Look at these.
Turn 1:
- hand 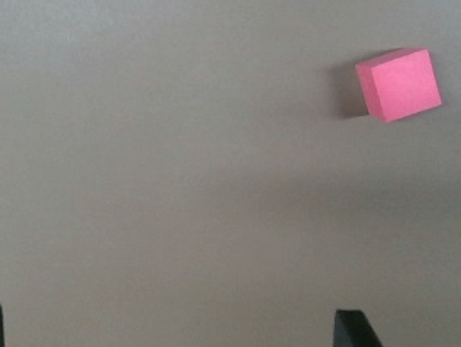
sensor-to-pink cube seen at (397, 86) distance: 57 centimetres
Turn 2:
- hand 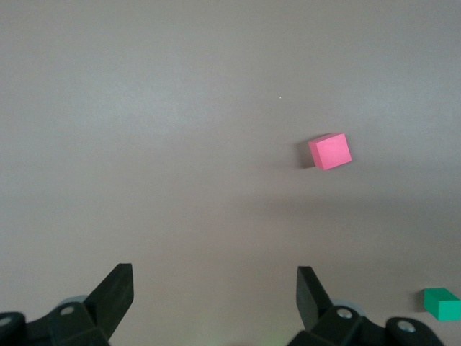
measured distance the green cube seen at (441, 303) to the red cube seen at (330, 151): 44 centimetres
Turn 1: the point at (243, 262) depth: 67 centimetres
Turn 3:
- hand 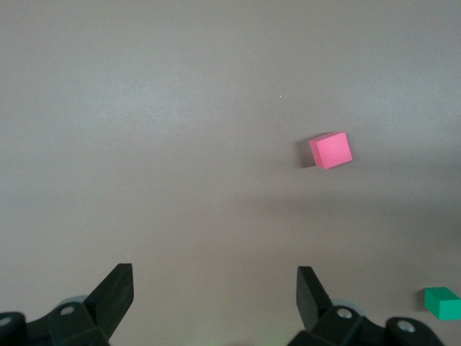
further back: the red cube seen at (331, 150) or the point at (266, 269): the point at (266, 269)
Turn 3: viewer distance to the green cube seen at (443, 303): 62 centimetres
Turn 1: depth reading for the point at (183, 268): 67 centimetres
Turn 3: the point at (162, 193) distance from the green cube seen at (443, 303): 68 centimetres
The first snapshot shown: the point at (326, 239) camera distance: 67 centimetres
